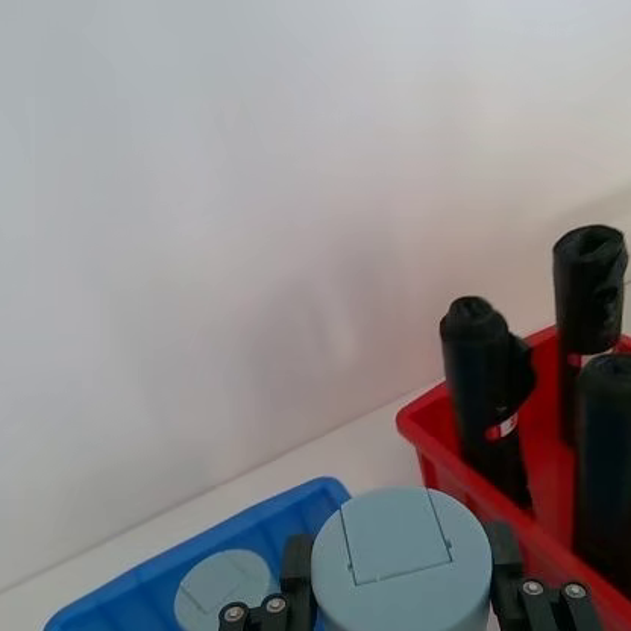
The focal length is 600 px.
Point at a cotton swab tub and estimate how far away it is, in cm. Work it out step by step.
Position in the image: (402, 584)
Edges: (313, 589), (490, 572)
Size in pixels = √((490 − 313)² + (589 − 572)²) = 178 px
True size ≈ 4.9 cm
Depth = focal length × true size / size in pixels = 600 × 4.9 / 178 = 16.5 cm
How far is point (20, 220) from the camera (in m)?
0.339
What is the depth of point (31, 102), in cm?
32.0
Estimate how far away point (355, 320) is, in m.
0.483
